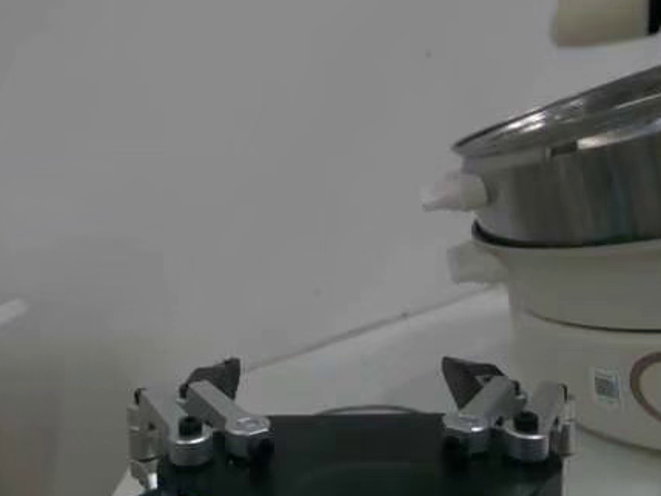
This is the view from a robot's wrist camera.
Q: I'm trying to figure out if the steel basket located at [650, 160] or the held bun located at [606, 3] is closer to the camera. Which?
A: The steel basket is the nearer one.
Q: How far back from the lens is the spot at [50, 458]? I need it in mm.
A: Its depth is about 737 millimeters.
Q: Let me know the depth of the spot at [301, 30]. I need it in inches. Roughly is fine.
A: Its depth is about 25 inches.
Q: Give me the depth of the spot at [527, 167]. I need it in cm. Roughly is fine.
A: I'd estimate 31 centimeters.
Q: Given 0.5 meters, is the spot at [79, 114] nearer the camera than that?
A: No
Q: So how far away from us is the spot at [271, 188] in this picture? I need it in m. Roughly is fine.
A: I'd estimate 0.67 meters.
